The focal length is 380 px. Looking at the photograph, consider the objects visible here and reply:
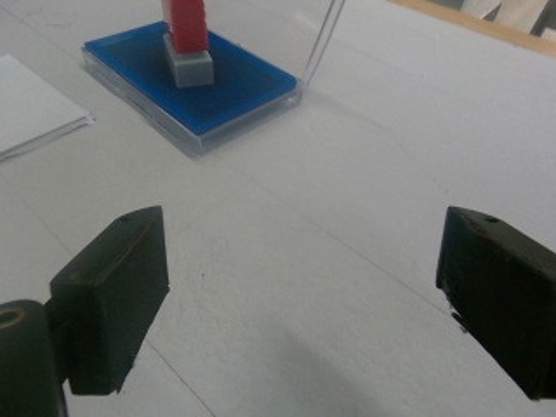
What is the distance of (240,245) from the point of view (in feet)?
0.58

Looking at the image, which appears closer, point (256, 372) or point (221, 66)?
point (256, 372)

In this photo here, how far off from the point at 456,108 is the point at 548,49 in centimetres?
22.6

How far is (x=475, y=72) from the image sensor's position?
31.2 cm

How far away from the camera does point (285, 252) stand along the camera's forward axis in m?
0.18

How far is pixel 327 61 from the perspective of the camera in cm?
30.3

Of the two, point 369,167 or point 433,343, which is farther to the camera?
point 369,167

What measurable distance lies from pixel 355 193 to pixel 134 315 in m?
0.15

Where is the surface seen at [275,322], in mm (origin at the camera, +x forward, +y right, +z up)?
(155, -1, -47)

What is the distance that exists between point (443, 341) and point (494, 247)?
9.2 centimetres

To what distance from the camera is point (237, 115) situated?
220mm

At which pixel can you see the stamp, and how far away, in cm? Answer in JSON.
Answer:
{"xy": [188, 44], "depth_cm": 22.2}

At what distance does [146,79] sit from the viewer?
238mm

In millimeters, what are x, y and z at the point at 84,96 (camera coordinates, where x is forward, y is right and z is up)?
(247, -129, 75)

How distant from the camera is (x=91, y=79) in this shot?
263 millimetres

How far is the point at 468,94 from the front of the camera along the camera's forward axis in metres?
0.29

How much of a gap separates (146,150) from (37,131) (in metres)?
0.07

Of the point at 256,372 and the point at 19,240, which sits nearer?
the point at 256,372
